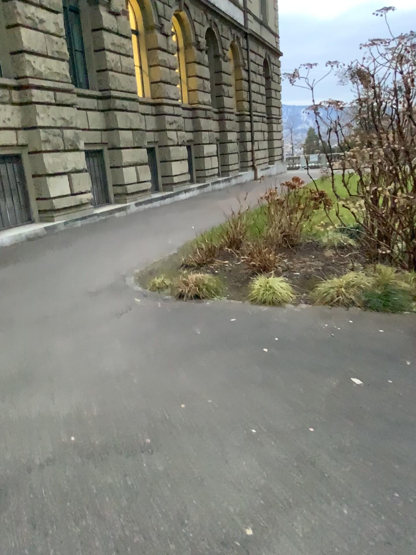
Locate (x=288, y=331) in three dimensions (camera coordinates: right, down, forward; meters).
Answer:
(0.69, 0.51, 3.94)

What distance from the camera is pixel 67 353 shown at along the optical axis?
3.80 metres

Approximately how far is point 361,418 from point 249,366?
3.05 ft

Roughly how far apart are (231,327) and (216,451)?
1729 mm

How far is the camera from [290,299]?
15.2ft

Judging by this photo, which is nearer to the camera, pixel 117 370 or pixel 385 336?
pixel 117 370

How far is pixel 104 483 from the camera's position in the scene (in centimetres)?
225

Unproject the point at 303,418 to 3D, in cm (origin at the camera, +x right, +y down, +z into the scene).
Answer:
(56, 85, 268)

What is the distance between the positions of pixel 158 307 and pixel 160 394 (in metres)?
1.76

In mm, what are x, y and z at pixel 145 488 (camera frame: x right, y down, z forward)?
(-297, 1037, 2211)

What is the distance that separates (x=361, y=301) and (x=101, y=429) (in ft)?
9.06

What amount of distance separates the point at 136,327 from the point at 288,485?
238cm

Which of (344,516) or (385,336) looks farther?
(385,336)

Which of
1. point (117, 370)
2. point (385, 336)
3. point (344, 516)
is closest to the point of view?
point (344, 516)

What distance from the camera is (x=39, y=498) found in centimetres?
219

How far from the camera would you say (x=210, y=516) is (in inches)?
79.5

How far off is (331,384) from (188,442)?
1.07 meters

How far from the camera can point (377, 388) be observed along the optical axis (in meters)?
2.94

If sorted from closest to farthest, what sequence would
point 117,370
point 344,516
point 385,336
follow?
point 344,516
point 117,370
point 385,336

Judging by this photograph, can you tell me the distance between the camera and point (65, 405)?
300 cm

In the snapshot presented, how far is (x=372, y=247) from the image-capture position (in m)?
4.63

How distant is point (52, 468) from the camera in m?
2.39
